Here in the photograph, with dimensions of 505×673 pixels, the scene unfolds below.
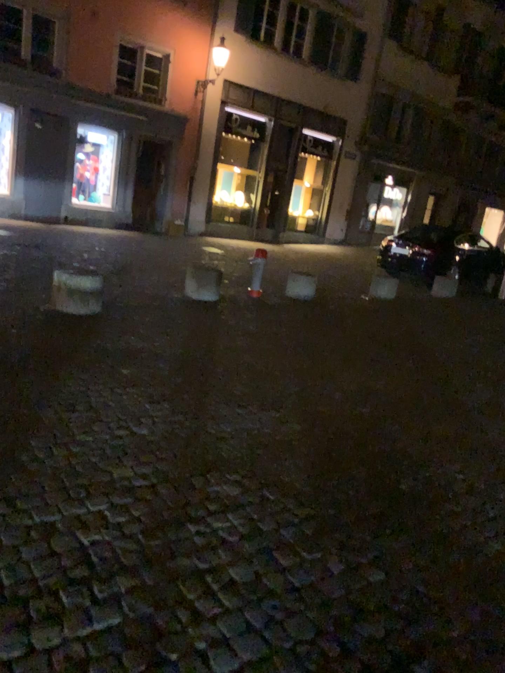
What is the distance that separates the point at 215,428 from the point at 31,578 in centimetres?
152

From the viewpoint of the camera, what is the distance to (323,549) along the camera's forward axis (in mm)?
2229

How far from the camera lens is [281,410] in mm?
3715

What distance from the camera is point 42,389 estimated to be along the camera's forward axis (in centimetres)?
345

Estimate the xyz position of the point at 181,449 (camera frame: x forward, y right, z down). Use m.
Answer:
(2.93, -0.37, 0.63)

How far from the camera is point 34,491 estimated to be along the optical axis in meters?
2.35

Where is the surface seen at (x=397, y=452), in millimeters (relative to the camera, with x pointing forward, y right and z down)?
(3293, 861, 728)

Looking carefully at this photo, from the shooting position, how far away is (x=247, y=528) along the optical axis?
7.54 feet

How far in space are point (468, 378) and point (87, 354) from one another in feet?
10.7

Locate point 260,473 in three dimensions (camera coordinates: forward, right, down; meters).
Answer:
(2.79, 0.04, 0.72)

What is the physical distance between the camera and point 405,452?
10.9 feet

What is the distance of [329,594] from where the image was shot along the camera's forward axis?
1961 mm

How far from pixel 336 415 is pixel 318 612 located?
1965mm

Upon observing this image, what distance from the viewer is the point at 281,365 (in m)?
4.72

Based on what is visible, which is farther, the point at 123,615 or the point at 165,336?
the point at 165,336

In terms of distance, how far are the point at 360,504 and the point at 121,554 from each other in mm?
1159

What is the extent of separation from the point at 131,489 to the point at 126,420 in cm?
77

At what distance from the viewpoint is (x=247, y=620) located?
1784mm

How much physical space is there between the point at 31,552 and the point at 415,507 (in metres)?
1.72
